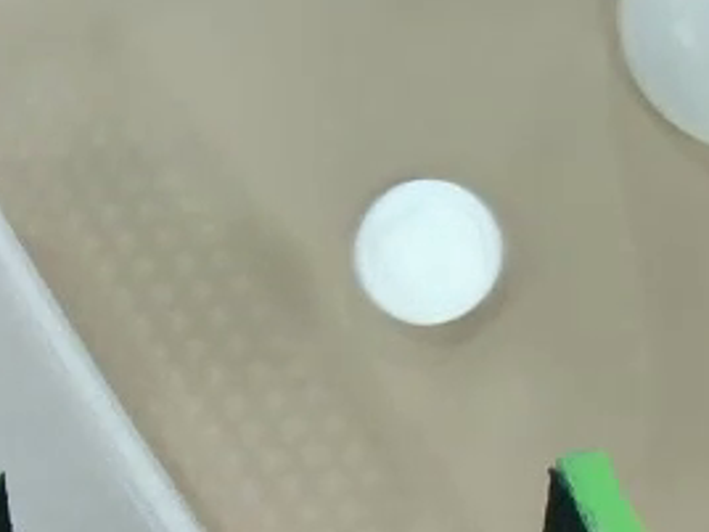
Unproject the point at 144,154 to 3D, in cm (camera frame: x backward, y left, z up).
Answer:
(-35.4, 7.9, 4.2)

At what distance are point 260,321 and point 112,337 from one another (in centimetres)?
5.4

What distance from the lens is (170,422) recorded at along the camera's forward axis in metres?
0.336

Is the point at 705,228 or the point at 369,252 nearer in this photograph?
the point at 369,252

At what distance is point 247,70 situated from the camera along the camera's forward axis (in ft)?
1.203

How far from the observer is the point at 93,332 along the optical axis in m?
0.338

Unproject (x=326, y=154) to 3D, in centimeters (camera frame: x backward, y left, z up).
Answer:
(-36.5, 1.0, 4.2)

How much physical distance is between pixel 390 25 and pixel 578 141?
0.295 ft

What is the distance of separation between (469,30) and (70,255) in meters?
0.184

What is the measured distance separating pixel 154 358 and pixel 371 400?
0.080 metres

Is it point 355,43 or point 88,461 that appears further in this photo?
point 355,43

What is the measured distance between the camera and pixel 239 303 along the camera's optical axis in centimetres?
34.9

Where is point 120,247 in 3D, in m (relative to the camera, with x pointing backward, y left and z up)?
(-0.346, 0.086, 0.007)

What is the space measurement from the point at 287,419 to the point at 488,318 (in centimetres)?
8.5

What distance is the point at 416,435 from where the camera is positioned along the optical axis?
34.9 cm

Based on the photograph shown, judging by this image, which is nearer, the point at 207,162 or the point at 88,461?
the point at 88,461

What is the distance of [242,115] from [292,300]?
0.074 metres

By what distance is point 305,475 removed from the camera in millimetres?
340

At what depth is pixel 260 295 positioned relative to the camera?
350 mm

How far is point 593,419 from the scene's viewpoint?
36.1 cm

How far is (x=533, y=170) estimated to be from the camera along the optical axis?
14.82 inches
